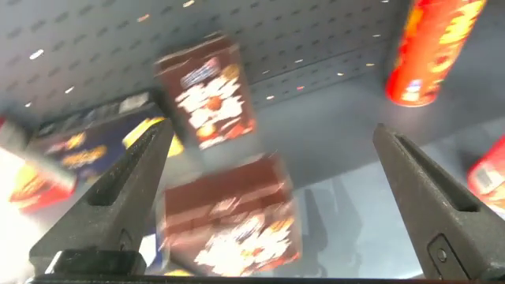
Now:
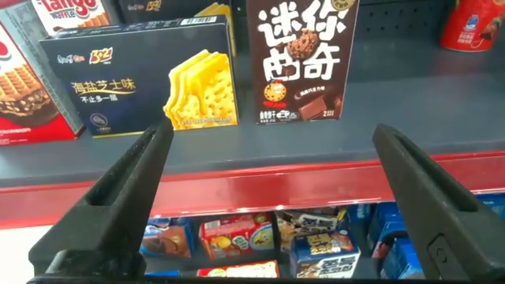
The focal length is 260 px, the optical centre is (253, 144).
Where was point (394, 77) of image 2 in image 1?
[346, 168]
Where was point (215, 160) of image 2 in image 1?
out of view
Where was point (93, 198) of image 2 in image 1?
on the gripper
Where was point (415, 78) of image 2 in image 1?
[366, 166]
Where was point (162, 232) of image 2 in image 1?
out of view
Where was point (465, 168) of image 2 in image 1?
out of view
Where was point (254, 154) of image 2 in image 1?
out of view
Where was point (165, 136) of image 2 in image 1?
on the gripper
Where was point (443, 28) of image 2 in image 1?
[388, 81]
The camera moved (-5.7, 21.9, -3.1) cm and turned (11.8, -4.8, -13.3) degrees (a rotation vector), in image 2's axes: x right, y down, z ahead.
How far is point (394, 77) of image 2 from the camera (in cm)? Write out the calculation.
Same point in image 1: (346, 168)
Lens distortion: small
Without the rotation = (346, 168) rotated by (-11.8, 4.8, 13.3) degrees = (361, 251)
Disparity in y = 251 − 77 = 174 px
Pixels from centre = 251 − 144 = 107 px
Depth = (focal length × move down − pixels from centre × move ahead) / disparity = (260 × 21.9 − 107 × (-3.1)) / 174 = (5694 − (-331.7)) / 174 = 6025.7 / 174 = 34.6 cm
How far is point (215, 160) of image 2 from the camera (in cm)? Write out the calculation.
Same point in image 1: out of view, so can't triangulate
Depth ≈ 24.2 cm
